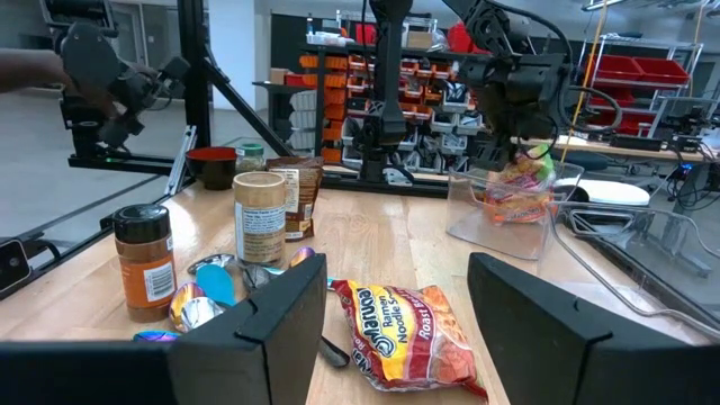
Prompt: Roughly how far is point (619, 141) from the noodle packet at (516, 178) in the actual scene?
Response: 2.639 meters

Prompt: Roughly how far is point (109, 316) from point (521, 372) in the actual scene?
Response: 0.391 meters

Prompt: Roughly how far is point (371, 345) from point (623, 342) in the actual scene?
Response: 0.249 meters

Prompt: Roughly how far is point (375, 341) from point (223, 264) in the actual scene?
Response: 0.225 meters

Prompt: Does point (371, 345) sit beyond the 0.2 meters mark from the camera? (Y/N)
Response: Y

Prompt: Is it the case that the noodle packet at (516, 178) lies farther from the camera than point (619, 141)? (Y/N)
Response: N

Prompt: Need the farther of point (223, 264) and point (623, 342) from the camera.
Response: point (223, 264)

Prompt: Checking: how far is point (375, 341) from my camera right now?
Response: 0.288 meters

